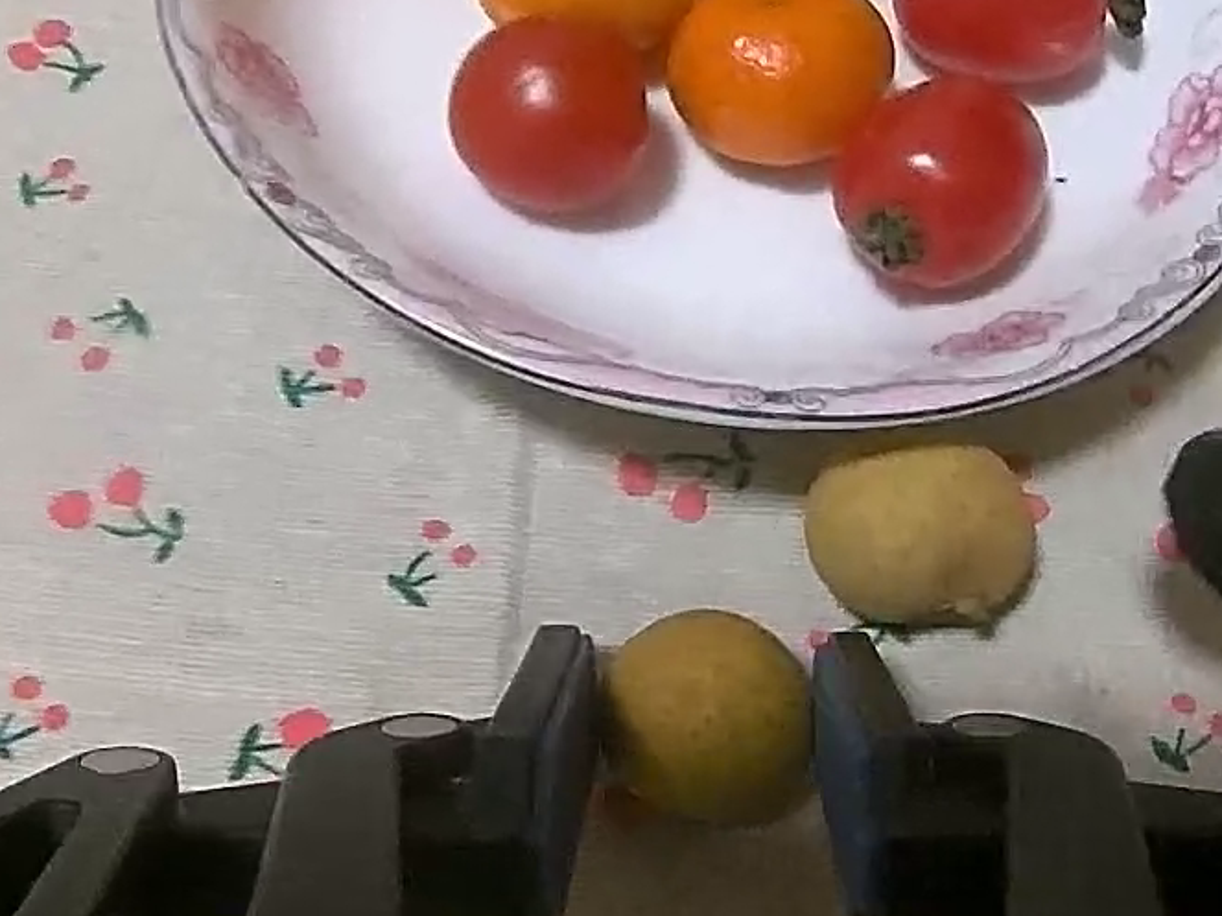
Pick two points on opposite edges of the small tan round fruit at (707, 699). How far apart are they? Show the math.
True span: about 2.4 cm
Endpoints: (700, 611), (718, 826)
Apparent span = sqrt((718 - 700)^2 + (826 - 611)^2) = 216 px
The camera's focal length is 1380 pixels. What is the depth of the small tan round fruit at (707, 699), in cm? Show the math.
Depth = focal length * true span / apparent span = 1380 * 2.4 / 216 = 15.3 cm
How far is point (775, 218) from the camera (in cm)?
21.2
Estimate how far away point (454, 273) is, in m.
0.189
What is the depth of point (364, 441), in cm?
19.1
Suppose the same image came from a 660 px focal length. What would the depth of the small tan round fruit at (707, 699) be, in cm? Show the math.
Depth = focal length * true span / apparent span = 660 * 2.4 / 216 = 7.3 cm
